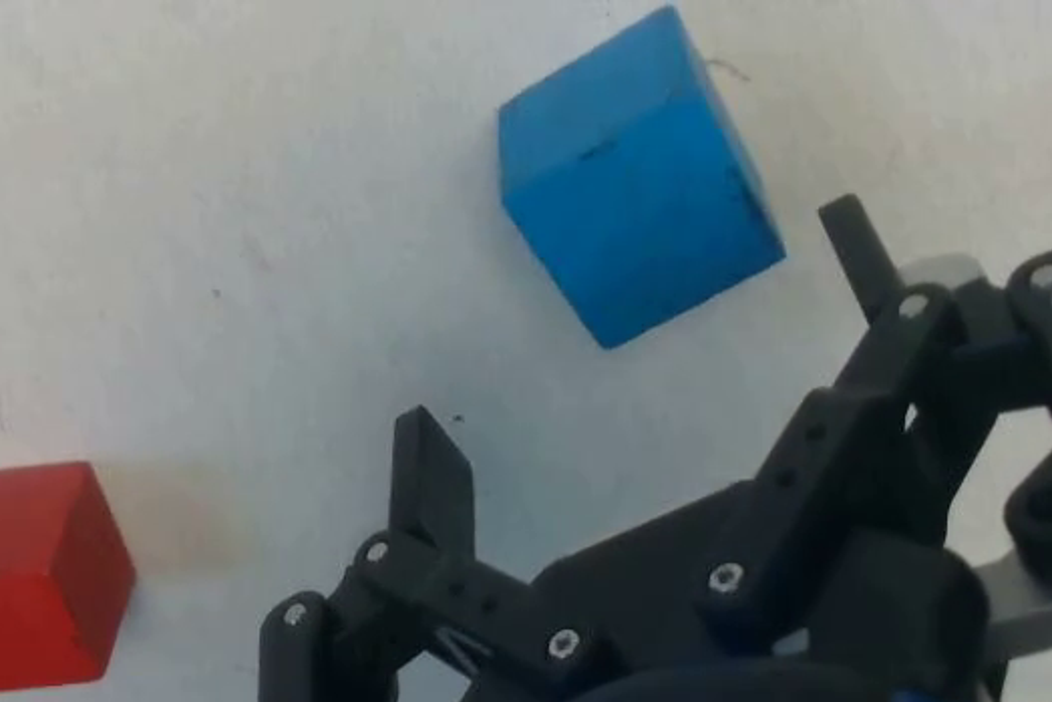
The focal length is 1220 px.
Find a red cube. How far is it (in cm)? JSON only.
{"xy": [9, 578], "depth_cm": 34.8}
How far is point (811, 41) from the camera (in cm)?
30.4
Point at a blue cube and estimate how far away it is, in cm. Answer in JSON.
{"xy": [630, 180], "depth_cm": 27.1}
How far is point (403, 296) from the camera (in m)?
0.347
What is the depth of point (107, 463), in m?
0.385
